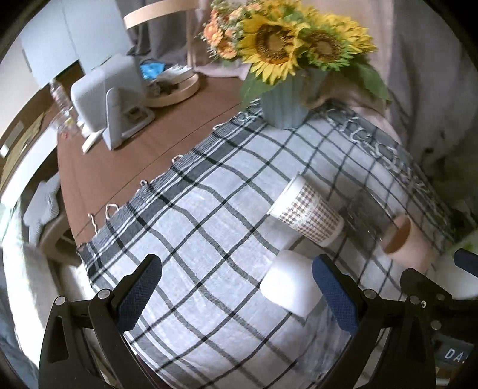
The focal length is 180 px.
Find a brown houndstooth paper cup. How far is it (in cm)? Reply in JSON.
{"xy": [308, 214], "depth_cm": 21.1}
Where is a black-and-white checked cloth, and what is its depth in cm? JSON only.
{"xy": [209, 215], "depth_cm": 27.0}
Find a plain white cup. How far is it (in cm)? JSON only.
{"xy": [291, 283], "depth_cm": 17.2}
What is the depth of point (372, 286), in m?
0.210
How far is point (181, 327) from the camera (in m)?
0.198
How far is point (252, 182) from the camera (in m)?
0.294
